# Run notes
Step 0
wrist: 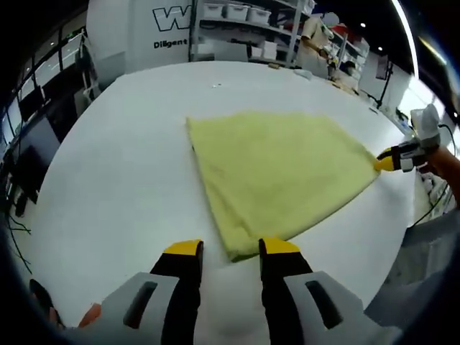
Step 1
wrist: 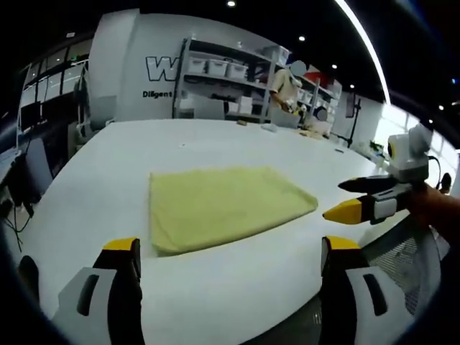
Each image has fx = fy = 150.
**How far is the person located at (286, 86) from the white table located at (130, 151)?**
roughly 162.8 cm

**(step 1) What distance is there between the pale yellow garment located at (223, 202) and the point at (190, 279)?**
roughly 17.1 cm

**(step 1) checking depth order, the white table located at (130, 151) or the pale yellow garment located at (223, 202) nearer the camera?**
the pale yellow garment

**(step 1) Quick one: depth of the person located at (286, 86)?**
roughly 143.0 cm

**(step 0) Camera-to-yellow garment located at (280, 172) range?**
roughly 18.5 cm

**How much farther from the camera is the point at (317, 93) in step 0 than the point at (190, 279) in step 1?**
39.9 cm

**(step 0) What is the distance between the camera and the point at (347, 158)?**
roughly 23.5 cm

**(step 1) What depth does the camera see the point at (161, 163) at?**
roughly 40.9 cm

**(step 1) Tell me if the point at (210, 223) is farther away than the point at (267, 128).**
no

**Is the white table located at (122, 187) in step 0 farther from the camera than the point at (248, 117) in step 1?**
no

